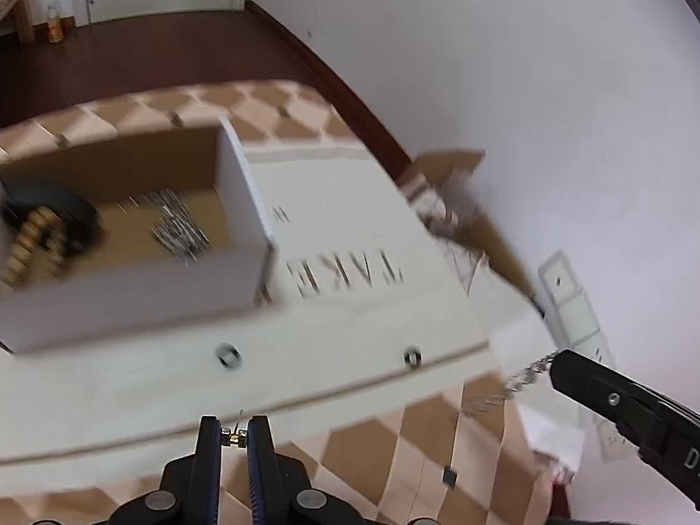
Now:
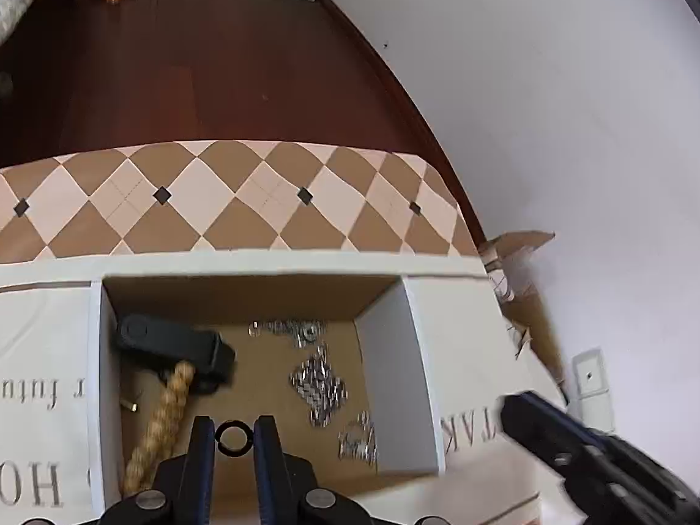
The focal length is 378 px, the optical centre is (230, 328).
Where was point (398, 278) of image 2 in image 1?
[220, 125]
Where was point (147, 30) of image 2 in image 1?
[88, 61]
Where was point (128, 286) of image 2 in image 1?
[13, 168]
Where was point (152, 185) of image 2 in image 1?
[54, 136]
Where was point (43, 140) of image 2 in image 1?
hidden
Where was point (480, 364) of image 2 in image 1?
[366, 217]
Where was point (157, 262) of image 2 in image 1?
hidden
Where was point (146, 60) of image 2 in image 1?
[88, 86]
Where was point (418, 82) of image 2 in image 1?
[341, 58]
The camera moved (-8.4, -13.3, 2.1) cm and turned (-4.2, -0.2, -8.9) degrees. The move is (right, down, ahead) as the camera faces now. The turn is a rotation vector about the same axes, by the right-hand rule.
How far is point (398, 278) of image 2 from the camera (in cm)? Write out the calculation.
Match in image 1: (220, 125)
Lens distortion: too large to triangulate
Estimated depth ≈ 21.1 cm
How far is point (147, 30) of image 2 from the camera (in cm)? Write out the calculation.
Match in image 1: (88, 61)
Lens distortion: too large to triangulate
Estimated depth ≈ 108.6 cm
